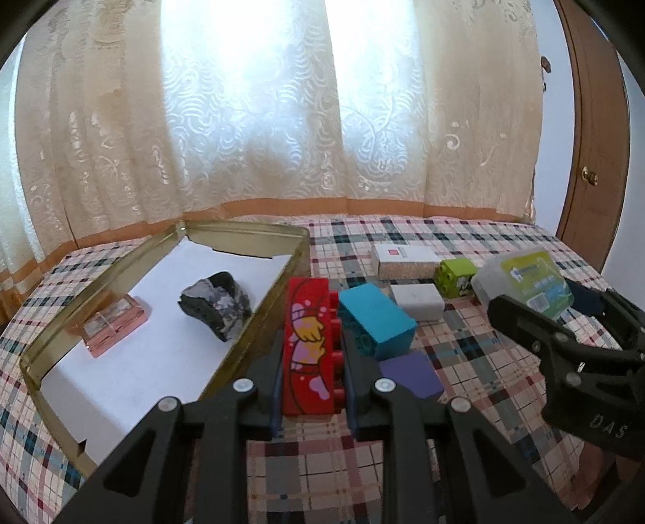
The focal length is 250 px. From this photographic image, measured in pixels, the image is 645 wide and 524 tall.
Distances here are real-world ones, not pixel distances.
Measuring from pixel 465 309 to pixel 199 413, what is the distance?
25.3 centimetres

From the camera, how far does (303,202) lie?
1.354 ft

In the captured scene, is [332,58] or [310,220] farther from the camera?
[310,220]

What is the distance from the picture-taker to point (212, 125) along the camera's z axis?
12.80 inches

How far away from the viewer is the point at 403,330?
0.170 metres

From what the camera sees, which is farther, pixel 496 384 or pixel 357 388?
pixel 496 384

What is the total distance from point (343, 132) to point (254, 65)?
0.599 feet

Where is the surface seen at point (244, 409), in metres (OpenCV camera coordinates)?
(-0.025, 0.046, 0.067)

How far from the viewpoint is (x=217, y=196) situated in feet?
1.287

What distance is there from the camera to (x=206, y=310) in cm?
18.4

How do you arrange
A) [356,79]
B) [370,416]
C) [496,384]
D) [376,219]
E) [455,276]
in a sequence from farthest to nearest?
[376,219], [356,79], [455,276], [496,384], [370,416]

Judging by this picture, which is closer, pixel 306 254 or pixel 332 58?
pixel 306 254

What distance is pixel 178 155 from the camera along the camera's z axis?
1.062 feet

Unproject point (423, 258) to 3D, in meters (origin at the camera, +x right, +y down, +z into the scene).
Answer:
(0.115, -0.005, 0.269)

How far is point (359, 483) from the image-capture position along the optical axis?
0.101m

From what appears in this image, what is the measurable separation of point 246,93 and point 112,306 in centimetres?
35.6

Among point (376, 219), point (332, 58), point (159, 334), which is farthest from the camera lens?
point (376, 219)

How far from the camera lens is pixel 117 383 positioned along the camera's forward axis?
0.441 feet

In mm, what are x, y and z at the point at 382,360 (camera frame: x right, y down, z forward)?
(45, 73, 173)

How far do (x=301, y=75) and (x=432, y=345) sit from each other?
0.371 m

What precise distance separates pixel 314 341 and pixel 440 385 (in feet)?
0.349

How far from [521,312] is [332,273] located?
0.215m

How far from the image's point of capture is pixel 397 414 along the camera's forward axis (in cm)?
6.2
